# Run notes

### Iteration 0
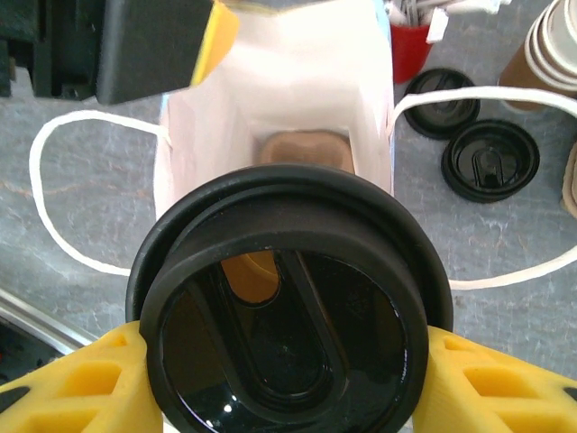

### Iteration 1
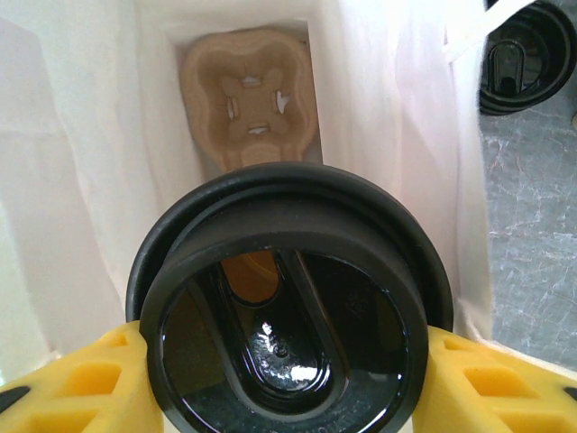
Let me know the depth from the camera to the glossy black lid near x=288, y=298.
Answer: Roughly 0.088 m.
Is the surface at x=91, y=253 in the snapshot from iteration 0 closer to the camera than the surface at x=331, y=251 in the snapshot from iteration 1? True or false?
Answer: False.
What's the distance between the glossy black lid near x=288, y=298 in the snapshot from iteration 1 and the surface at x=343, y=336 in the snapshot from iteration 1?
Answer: Roughly 0.016 m.
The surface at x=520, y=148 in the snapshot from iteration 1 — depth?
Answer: Roughly 0.345 m.
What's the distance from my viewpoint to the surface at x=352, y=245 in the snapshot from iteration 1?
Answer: Roughly 0.073 m.
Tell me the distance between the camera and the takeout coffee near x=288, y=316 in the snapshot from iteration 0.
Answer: Roughly 0.086 m.
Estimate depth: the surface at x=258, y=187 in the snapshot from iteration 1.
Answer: Roughly 0.091 m.
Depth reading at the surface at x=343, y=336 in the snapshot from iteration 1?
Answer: Roughly 0.086 m.
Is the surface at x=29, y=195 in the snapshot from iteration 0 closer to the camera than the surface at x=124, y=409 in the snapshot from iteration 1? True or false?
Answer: False.
